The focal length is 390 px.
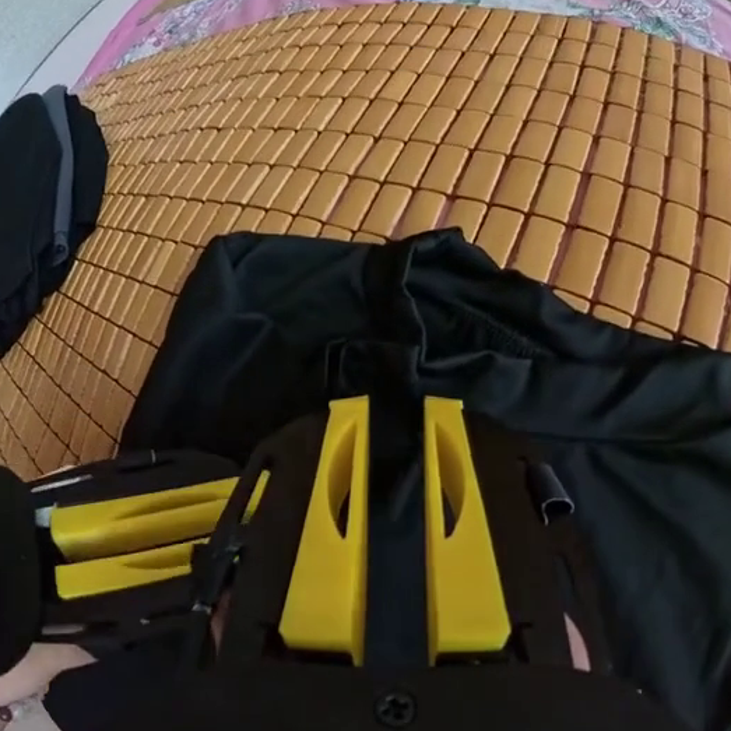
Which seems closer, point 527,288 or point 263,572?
point 263,572

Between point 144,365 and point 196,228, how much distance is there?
0.429 feet

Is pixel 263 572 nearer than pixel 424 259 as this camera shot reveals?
Yes

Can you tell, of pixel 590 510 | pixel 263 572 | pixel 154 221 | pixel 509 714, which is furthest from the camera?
pixel 154 221

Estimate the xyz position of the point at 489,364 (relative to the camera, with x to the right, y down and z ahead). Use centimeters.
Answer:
(6.4, -0.1, 19.5)

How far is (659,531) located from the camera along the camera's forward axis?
0.156 metres

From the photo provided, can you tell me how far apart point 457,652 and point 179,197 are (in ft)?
1.412

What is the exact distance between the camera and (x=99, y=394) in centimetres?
32.4

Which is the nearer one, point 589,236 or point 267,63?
point 589,236

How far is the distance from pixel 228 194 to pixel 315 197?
0.096m

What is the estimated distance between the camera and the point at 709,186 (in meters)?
0.190

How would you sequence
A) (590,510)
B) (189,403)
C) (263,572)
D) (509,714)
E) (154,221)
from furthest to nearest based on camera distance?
(154,221), (189,403), (590,510), (263,572), (509,714)

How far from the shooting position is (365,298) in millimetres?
236

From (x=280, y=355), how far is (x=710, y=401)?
0.255m

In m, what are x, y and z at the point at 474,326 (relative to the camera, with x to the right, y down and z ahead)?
(0.060, -0.022, 0.211)

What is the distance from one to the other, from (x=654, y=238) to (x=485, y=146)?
5.31 inches

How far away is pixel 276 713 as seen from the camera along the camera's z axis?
40 millimetres

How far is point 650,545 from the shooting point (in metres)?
0.156

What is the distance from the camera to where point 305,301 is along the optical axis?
25.2 centimetres

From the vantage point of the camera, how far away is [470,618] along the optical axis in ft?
0.186

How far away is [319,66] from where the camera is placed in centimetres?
35.2

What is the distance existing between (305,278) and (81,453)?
0.911 ft

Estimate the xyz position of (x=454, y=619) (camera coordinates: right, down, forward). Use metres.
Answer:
(0.015, 0.043, 0.057)
